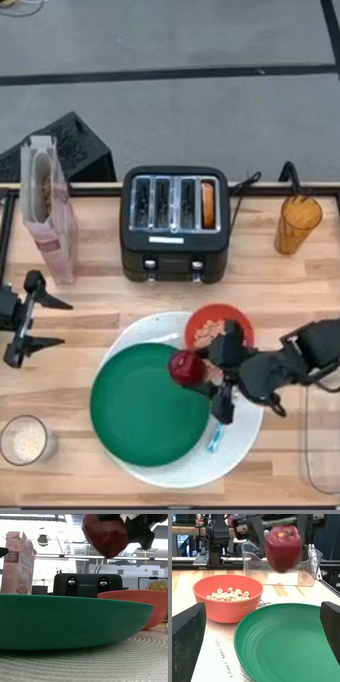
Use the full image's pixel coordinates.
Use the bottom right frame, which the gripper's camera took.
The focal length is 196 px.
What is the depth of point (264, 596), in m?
0.562
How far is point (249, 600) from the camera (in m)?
0.362
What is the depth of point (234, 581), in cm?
48.7
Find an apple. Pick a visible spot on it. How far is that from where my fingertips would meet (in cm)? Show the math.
Where the fingertips would meet: pixel (264, 611), depth ≈ 11.0 cm
Apple: pixel (283, 548), depth ≈ 27.7 cm
Forward = object depth - fingertip depth = 27.7 - 11.0 = 16.7 cm
Right of the fingertips ≈ 4.3 cm
Down from the fingertips ≈ -6.0 cm
Straight-line distance = √(forward² + right² + down²) = √(16.7² + 4.3² + (-6.0)²) = 18.3 cm
